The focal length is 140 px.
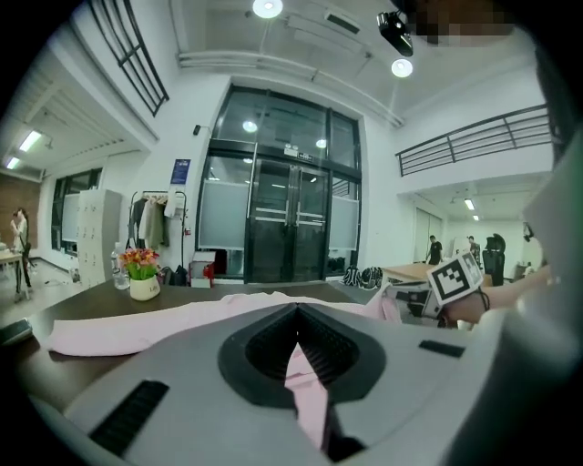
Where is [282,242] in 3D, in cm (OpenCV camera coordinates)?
(-21.2, 15.1, 265.4)

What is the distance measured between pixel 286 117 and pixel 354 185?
2.318 m

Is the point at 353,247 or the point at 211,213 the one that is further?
the point at 353,247

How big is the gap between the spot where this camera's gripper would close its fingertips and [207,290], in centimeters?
61.6

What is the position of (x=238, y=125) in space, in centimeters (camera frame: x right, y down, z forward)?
(-117.0, -231.6, 233.6)

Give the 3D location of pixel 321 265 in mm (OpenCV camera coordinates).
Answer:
(592, 665, 2922)

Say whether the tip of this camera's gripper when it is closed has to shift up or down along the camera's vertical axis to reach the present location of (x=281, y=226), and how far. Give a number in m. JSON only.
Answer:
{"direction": "up", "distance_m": 0.219}

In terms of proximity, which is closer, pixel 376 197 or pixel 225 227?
pixel 225 227

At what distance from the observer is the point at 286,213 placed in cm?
264.8

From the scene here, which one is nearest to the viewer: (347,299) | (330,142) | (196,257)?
(347,299)

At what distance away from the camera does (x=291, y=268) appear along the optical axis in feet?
8.933

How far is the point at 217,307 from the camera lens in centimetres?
40.6

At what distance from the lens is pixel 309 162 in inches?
104.86

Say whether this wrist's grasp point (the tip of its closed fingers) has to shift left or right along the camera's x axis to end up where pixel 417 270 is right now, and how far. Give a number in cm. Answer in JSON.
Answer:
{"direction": "right", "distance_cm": 123.3}

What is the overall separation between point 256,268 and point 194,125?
295.0 cm

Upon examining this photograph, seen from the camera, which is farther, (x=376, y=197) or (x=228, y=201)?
(x=376, y=197)

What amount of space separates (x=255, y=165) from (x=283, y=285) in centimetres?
239.0

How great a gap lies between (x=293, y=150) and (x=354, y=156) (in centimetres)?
180.4

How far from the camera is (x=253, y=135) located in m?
2.439

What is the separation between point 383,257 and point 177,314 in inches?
149.83

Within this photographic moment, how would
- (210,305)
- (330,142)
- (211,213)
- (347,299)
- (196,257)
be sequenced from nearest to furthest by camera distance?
(210,305), (347,299), (196,257), (211,213), (330,142)

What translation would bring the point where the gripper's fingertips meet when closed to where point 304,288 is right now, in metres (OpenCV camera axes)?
(0.048, 0.225, 0.568)

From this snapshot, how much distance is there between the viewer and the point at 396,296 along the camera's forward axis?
0.243 metres

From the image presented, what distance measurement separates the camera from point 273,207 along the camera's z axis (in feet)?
8.448

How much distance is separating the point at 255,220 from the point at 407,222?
163.67 inches

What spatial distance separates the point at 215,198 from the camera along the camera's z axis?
7.525 ft

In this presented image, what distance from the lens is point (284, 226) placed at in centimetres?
265.0
